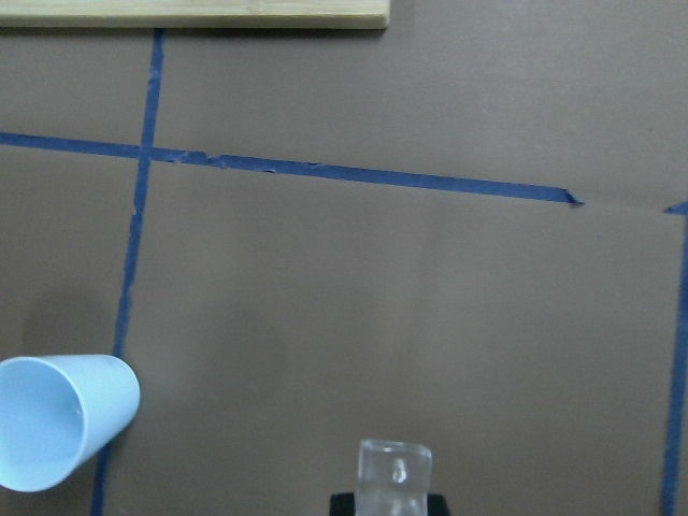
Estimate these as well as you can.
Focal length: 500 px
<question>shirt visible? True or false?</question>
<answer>false</answer>
